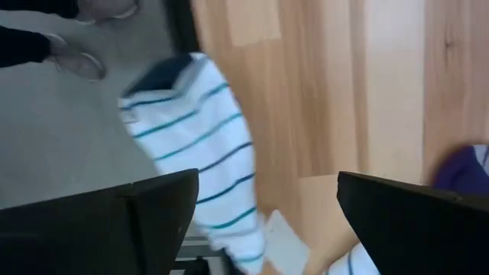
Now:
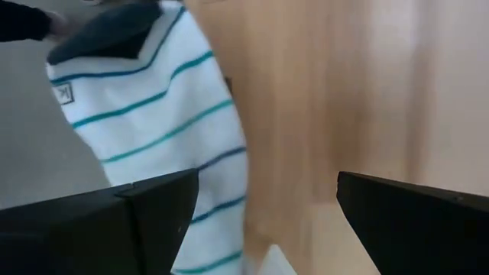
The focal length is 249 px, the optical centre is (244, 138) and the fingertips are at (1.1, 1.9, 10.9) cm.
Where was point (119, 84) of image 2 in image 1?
[165, 107]
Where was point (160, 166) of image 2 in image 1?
[197, 159]
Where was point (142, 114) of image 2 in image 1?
[182, 126]
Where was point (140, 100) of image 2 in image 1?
[179, 116]
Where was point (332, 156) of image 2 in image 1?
[308, 135]
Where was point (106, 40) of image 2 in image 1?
[157, 79]
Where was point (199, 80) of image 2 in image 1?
[220, 101]
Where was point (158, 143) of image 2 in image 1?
[194, 144]
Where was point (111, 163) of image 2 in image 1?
[162, 159]
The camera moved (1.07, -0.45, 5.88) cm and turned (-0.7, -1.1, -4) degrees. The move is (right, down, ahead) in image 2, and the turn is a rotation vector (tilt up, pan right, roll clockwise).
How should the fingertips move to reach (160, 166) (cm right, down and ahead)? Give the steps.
Match in image 1: (197, 159)
Lens distortion: small
With the camera's turn undone = (197, 159) rotated by (0.7, 1.1, 4) degrees = (201, 153)
Parallax in x = 201 − 160 = 41 px
Pixels from centre = 201 − 244 = -43 px
Depth = (focal length × move right − pixels from centre × move ahead) ÷ parallax = (249 × 1.07 − (-43) × 5.88) ÷ 41 = (266.43 − (-252.84)) ÷ 41 = 519.27 ÷ 41 = 12.7 cm
Right of the camera = (x − centre x) × depth ÷ focal length = (160 − 244) × 12.7 ÷ 249 = -4.3 cm
Down from the camera = (y − centre y) × depth ÷ focal length = (166 − 138) × 12.7 ÷ 249 = 1.4 cm
Offset = (right, down, depth) − fingertips = (-4.3, 1.4, 12.7) − (1.1, 1.9, 10.9) = (-5.4, -0.5, 1.8) cm
Between the fingers? no
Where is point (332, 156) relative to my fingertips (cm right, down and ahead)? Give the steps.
Match in image 1: (308, 135)
Lens distortion: small, but there's too little parallax to triangulate reliably
Depth by eye ≈ 12.4 cm
Right of the camera = (x − centre x) × depth ÷ focal length = (332 − 244) × 12.4 ÷ 249 = 4.4 cm
Down from the camera = (y − centre y) × depth ÷ focal length = (156 − 138) × 12.4 ÷ 249 = 0.9 cm
Offset = (right, down, depth) − fingertips = (4.4, 0.9, 12.4) − (1.1, 1.9, 10.9) = (3.3, -1.0, 1.5) cm
Between the fingers? no
